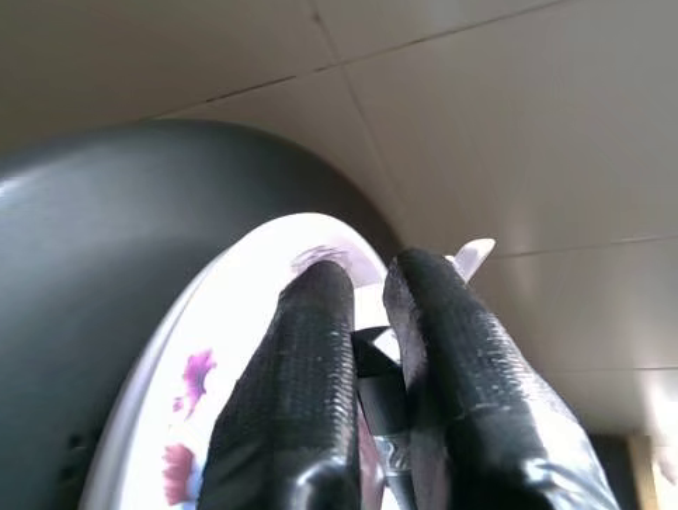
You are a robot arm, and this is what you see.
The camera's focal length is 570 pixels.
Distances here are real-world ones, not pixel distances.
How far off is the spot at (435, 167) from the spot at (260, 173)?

roughly 0.164 metres

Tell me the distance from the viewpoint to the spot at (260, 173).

roughly 0.243 metres

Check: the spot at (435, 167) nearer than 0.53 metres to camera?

yep

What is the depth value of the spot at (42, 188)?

roughly 0.146 metres

